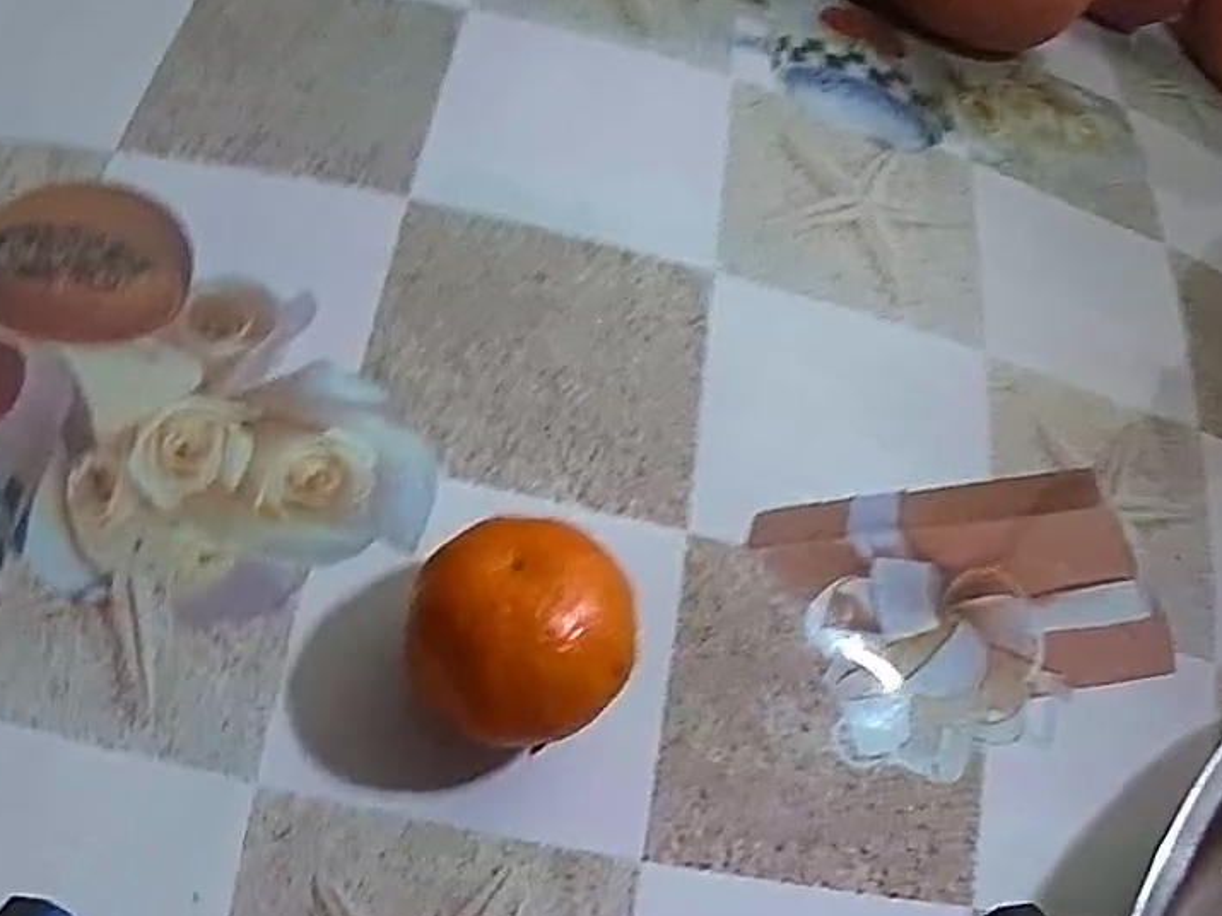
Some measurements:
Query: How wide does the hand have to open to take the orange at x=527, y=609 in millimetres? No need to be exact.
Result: 35 mm.
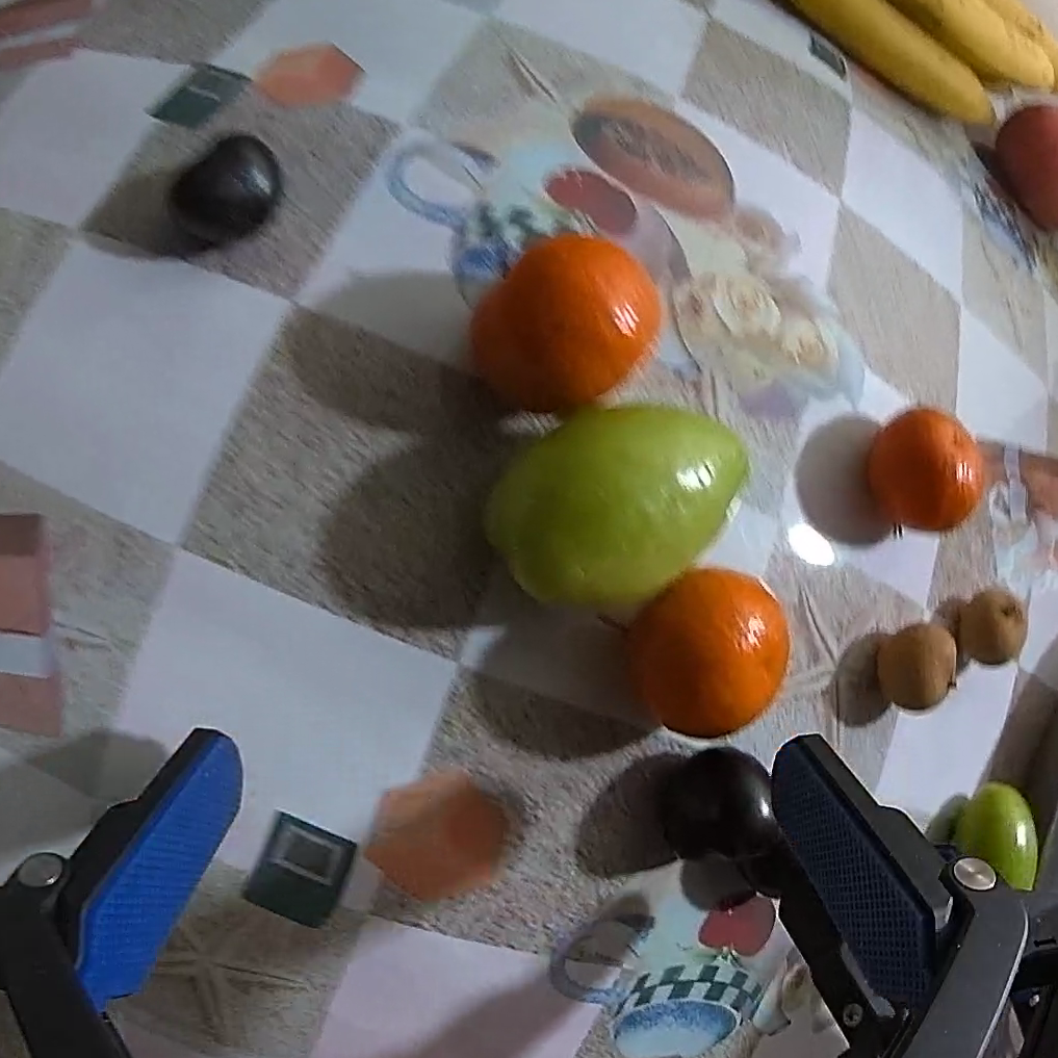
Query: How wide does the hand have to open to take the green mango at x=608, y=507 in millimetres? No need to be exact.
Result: 41 mm.
